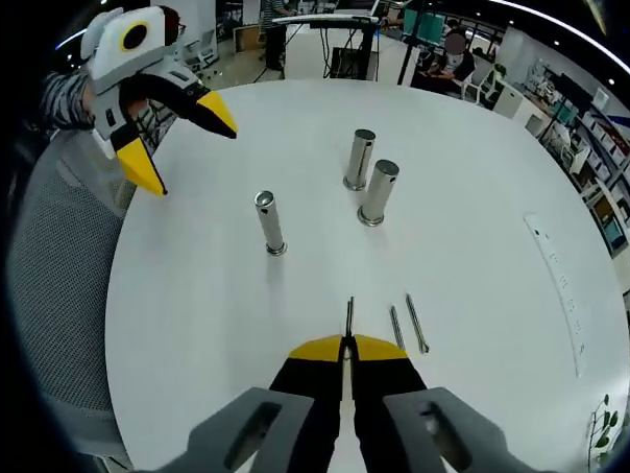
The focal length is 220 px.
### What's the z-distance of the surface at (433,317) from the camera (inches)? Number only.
6.3

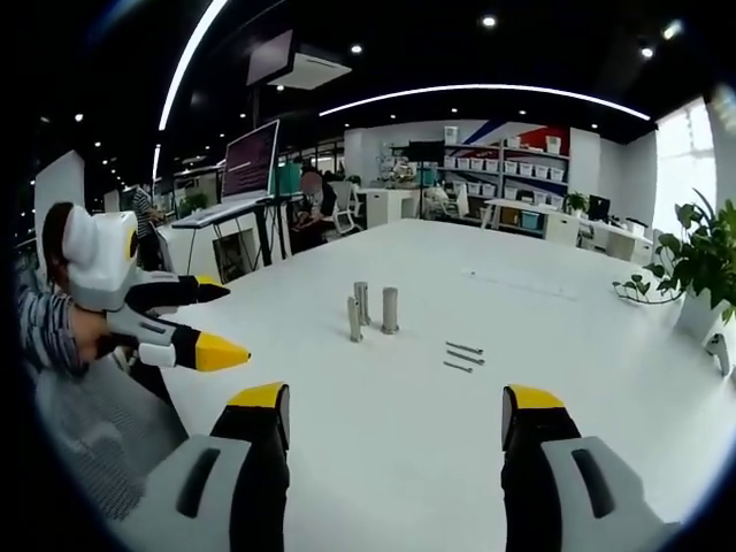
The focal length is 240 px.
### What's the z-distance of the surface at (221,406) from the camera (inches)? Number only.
7.9

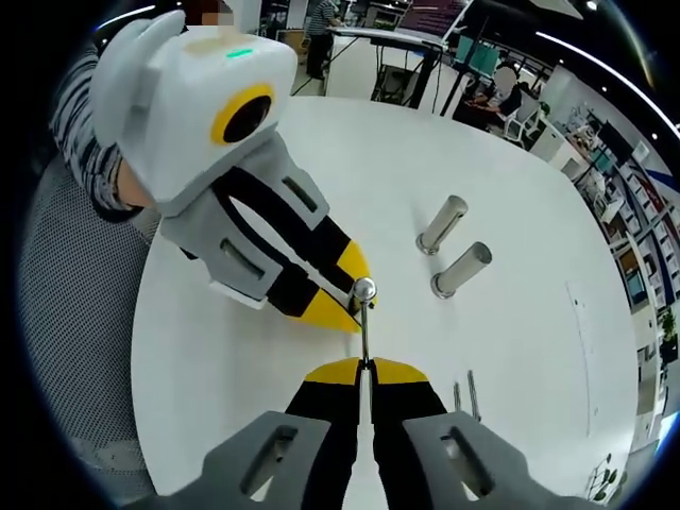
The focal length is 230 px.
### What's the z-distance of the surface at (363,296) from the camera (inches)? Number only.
4.5

